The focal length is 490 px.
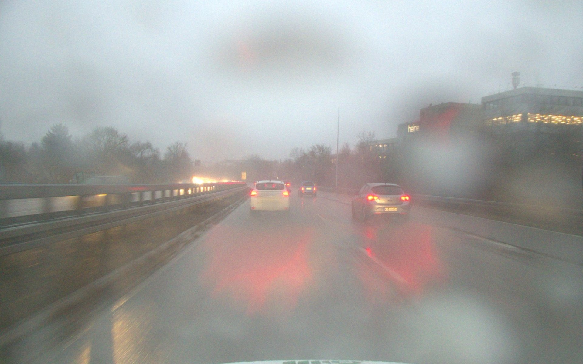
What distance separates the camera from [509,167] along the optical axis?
90.3ft

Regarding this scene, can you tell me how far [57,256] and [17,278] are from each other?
72.1 inches

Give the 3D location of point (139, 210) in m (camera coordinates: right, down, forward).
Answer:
(-3.65, 0.70, 11.41)

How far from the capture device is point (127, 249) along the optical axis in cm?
1002

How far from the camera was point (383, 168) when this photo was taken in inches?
706

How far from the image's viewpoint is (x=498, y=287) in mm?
7282

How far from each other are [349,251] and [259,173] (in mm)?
9342

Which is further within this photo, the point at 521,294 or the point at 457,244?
the point at 457,244

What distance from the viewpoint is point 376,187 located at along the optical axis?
59.1 feet

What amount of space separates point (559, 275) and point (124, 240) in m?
8.90

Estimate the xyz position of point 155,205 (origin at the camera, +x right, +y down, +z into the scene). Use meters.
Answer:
(-4.20, 0.75, 14.59)

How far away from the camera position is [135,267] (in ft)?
27.6

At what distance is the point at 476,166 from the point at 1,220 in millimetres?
29567

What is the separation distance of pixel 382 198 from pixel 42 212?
12360mm

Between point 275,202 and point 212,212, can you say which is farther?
point 212,212

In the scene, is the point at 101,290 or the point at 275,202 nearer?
the point at 101,290

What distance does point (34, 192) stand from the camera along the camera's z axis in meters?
7.02

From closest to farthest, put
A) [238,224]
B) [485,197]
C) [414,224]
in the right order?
[414,224], [238,224], [485,197]

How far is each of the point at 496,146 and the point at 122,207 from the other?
2364 cm

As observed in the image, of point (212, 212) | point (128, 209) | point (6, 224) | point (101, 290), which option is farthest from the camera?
point (212, 212)

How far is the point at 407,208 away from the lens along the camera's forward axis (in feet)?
58.4

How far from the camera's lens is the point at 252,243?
1948 centimetres

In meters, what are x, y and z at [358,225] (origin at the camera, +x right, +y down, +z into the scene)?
(2.29, 1.64, 17.94)
